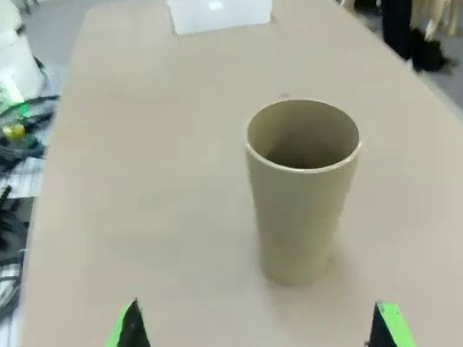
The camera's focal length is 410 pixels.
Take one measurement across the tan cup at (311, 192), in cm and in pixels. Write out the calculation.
True span ~ 6.9 cm
Opposite edges: (253, 192), (346, 192)
Apparent span = 346 - 253 = 93 px
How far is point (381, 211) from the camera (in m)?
0.449
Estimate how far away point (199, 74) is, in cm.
66.3
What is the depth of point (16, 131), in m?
0.783
